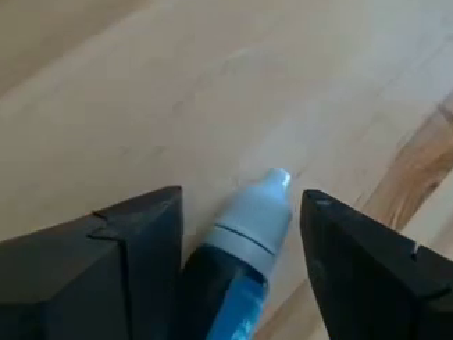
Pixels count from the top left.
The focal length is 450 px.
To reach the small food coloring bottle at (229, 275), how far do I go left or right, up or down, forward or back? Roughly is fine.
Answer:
0 inches left / 0 inches down / 1 inch back
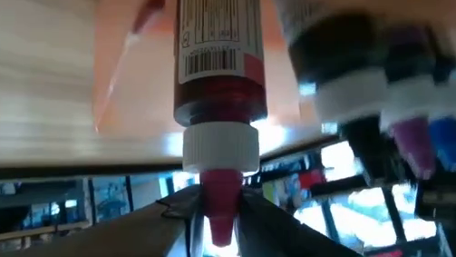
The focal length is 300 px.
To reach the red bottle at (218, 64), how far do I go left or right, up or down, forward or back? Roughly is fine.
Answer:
0 inches left / 2 inches up / 0 inches forward
